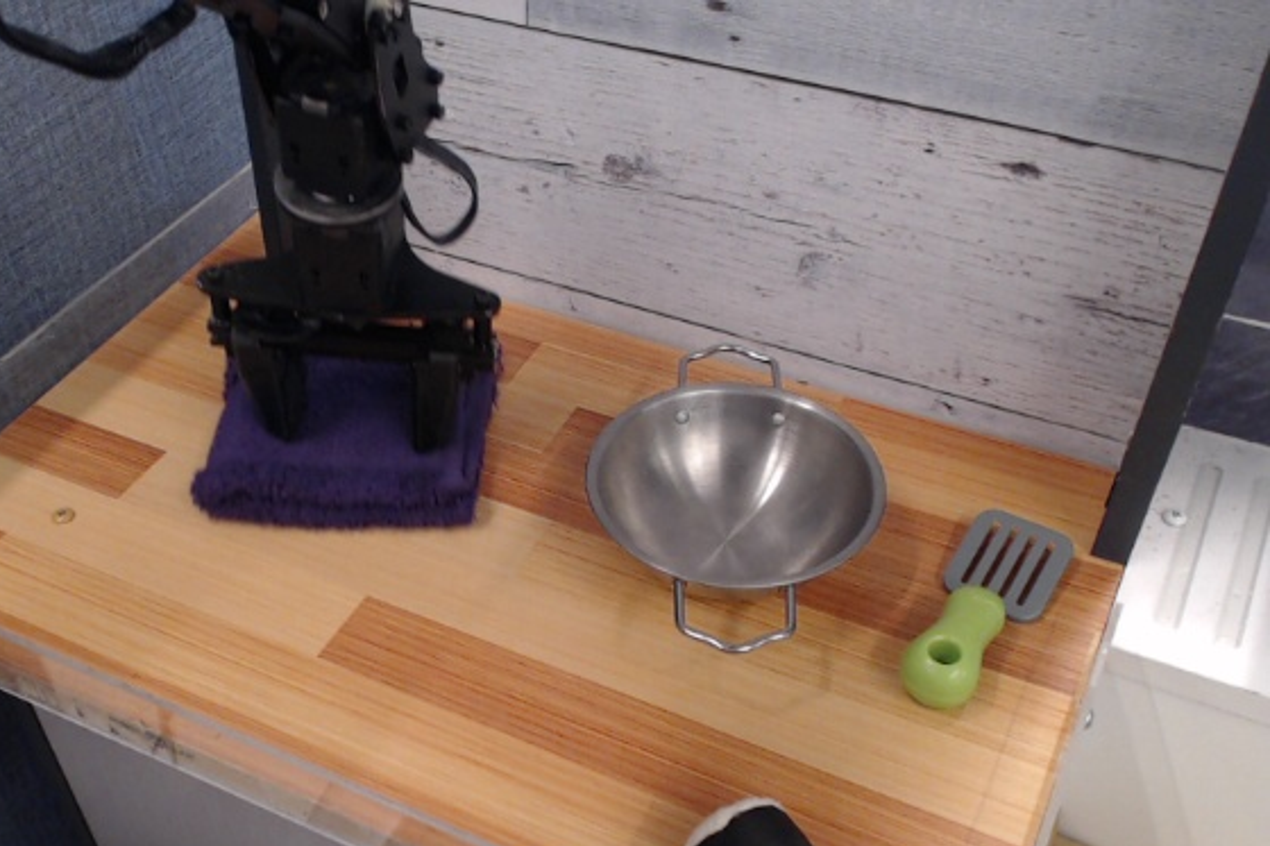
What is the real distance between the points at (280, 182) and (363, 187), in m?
0.03
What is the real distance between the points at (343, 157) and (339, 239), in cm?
3.2
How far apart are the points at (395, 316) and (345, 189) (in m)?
0.05
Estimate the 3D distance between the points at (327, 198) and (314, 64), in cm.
3.9
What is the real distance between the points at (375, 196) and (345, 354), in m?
0.07
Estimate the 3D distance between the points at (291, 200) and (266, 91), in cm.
3.2
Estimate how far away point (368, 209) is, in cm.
42.2
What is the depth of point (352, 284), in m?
0.45
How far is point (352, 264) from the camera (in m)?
0.45
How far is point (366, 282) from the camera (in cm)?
45.0
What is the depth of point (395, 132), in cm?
40.8
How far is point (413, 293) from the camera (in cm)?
46.6
